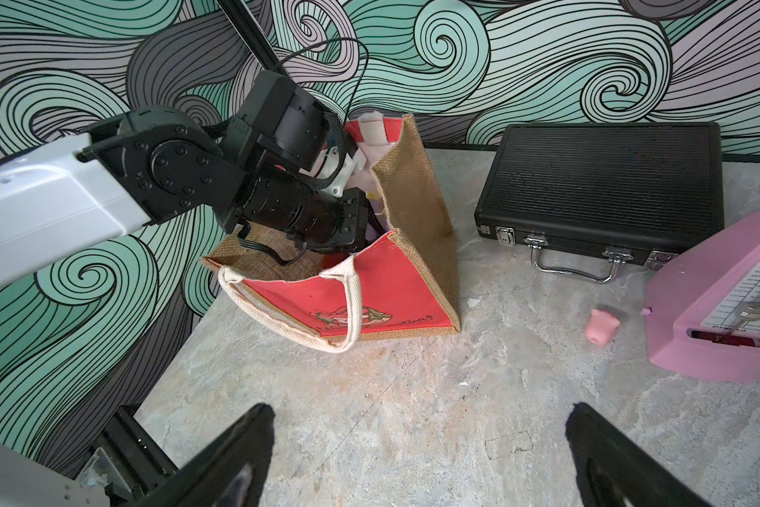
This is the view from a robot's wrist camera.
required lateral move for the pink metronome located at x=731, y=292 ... right
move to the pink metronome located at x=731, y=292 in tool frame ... right: 10.7 inches; down: 2.1 inches; forward: 6.0 inches
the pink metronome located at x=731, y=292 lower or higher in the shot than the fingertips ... higher
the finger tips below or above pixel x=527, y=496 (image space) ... above
